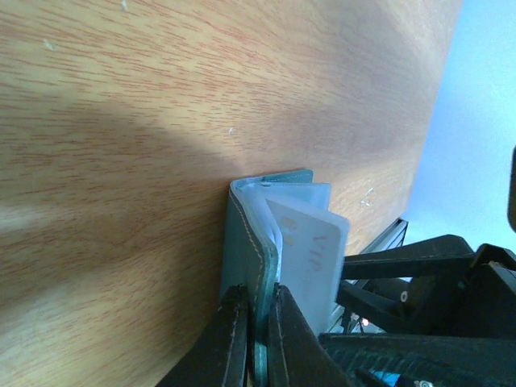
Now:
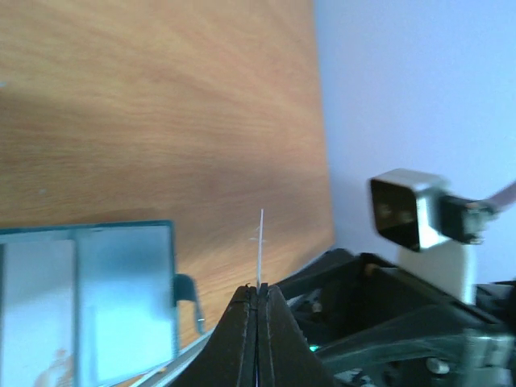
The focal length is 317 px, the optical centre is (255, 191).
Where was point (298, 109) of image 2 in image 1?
[434, 52]
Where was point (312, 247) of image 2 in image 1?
[394, 212]
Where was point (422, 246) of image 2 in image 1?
out of view
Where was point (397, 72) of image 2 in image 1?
out of view
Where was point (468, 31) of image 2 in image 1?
out of view
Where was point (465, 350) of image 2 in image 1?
out of view
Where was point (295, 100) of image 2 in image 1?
[436, 40]
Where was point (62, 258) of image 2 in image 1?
hidden
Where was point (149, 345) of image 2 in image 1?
hidden
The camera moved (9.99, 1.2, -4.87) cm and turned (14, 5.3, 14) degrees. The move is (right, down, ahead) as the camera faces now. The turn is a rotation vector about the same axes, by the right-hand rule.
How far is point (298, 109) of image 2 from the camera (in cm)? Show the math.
Match in image 1: (434, 52)
Lens distortion: small
Corrected for the turn = (434, 52) rotated by (-14, -5.3, -14) degrees = (360, 110)
Shift in x = 360 - 298 = 62 px
Pixels from centre = 360 - 255 = 105 px
Depth = (focal length * move right - pixels from centre * move ahead) / shift = (317 * 9.99 - 105 * (-4.87)) / 62 = (3166.83 - (-511.35)) / 62 = 3678.18 / 62 = 59.3 cm
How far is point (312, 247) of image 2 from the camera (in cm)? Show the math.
Match in image 1: (394, 212)
Lens distortion: small
Corrected for the turn = (394, 212) rotated by (-14, -5.3, -14) degrees = (375, 258)
Shift in x = 375 - 312 = 63 px
Pixels from centre = 375 - 255 = 120 px
Depth = (focal length * move right - pixels from centre * move ahead) / shift = (317 * 9.99 - 120 * (-4.87)) / 63 = (3166.83 - (-584.4)) / 63 = 3751.23 / 63 = 59.5 cm
